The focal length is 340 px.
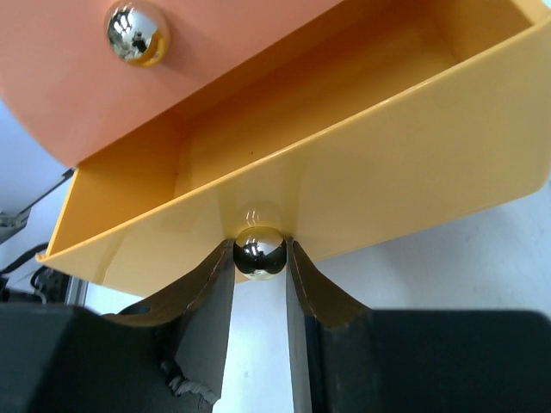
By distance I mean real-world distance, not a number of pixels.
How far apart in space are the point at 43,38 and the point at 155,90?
0.052 m

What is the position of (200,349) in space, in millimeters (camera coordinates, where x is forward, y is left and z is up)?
(77, 17, -32)

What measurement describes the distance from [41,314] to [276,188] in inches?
3.54

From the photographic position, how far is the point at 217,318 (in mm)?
99

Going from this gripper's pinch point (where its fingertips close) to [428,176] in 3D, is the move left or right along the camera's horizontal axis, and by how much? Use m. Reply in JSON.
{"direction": "right", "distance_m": 0.059}

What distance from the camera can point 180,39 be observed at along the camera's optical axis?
0.165 metres

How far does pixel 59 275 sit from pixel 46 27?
1.459 feet

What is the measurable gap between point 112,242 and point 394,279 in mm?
185

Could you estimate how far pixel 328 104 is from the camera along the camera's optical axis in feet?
0.738

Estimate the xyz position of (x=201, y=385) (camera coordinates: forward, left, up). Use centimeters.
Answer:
(8.0, 1.8, -4.2)

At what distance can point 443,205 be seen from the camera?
0.435 feet

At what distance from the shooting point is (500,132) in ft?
0.337

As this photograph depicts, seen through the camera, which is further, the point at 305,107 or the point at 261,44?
the point at 305,107

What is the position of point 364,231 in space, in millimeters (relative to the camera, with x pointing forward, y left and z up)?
(143, -38, -8)

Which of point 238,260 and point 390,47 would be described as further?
point 390,47

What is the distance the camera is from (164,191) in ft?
0.861

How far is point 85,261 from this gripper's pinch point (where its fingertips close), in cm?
8.6

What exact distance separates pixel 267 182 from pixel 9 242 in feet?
2.645

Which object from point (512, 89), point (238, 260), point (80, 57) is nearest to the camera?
point (512, 89)

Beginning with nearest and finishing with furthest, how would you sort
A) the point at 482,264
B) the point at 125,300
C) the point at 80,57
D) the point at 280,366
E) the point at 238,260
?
the point at 238,260, the point at 80,57, the point at 482,264, the point at 280,366, the point at 125,300

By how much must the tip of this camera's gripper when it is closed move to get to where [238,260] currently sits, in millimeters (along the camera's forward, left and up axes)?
(-14, 9, -3)

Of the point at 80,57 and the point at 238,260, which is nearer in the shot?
the point at 238,260

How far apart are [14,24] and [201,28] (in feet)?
0.263

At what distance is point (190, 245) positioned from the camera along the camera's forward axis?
0.490 ft

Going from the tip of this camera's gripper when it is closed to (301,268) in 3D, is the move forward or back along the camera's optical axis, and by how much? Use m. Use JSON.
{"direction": "back", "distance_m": 0.042}

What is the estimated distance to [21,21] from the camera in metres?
0.146

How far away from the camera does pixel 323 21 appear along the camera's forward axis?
245mm
